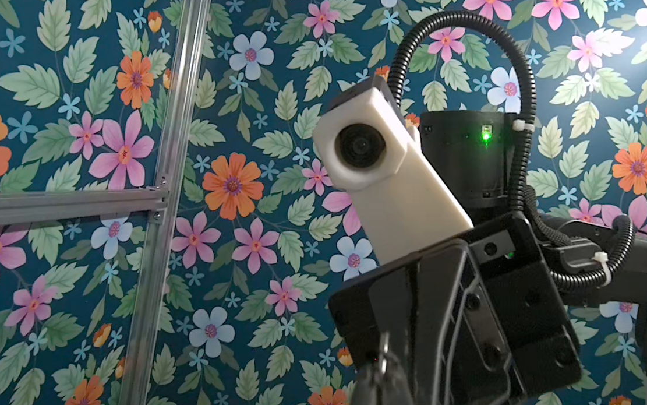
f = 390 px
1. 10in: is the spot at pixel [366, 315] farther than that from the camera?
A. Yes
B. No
B
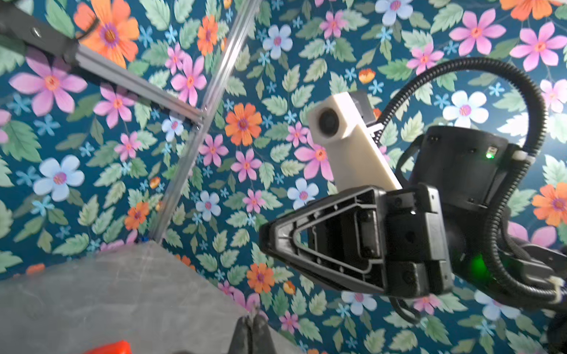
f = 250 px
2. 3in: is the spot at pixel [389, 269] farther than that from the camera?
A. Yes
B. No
A
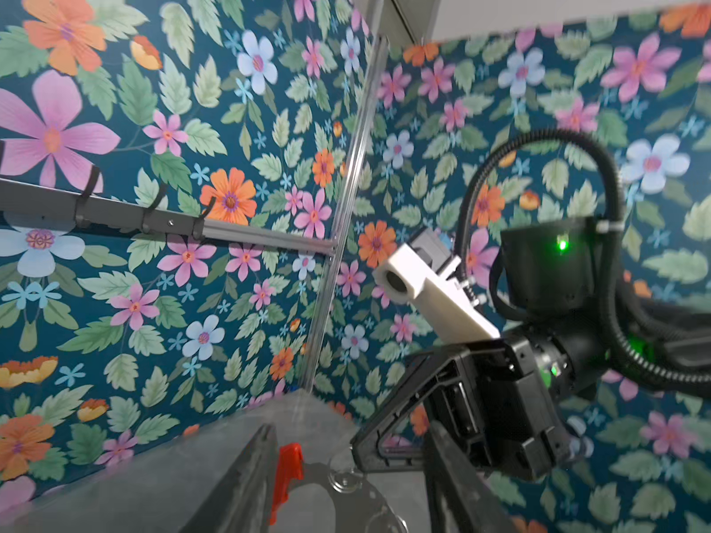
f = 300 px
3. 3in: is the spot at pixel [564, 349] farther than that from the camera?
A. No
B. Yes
B
